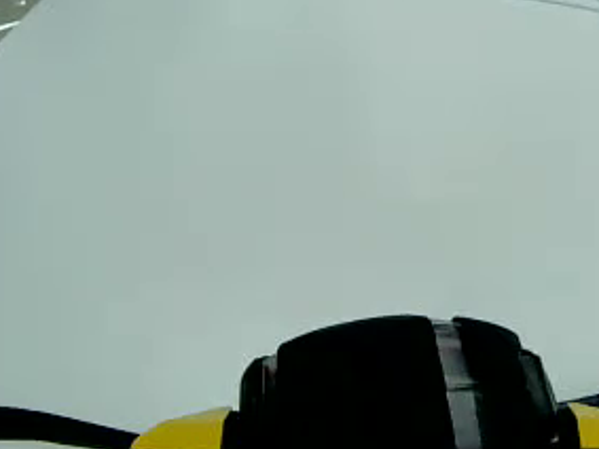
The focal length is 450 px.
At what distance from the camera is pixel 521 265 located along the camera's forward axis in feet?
0.624

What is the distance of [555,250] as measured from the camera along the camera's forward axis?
0.192m

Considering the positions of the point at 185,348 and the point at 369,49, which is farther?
the point at 369,49

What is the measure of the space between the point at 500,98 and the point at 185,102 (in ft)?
0.685

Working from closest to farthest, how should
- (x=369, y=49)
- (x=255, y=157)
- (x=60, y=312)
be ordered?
(x=60, y=312) → (x=255, y=157) → (x=369, y=49)

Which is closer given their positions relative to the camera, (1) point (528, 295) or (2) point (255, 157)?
(1) point (528, 295)

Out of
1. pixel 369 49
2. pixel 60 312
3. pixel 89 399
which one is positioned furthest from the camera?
pixel 369 49

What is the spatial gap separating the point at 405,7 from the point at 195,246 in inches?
10.90

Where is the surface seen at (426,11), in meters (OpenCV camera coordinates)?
(0.102, -0.184, 0.344)

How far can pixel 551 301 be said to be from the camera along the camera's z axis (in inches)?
6.96

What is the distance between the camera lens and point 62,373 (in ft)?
0.585

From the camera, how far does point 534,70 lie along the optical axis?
286mm

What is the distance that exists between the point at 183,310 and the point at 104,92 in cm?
19.2

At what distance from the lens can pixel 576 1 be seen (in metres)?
0.369

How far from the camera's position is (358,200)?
22.3 cm

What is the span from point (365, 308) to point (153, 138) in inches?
6.49

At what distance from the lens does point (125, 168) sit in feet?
0.823

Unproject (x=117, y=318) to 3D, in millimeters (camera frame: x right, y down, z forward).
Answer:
(-86, 43, 194)

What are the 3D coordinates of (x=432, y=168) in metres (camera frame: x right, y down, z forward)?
(0.071, -0.030, 0.232)

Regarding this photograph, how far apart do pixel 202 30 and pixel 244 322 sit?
25.6cm

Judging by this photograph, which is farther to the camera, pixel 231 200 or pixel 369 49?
pixel 369 49

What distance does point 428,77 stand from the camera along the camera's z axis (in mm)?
284

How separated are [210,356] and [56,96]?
0.249 m
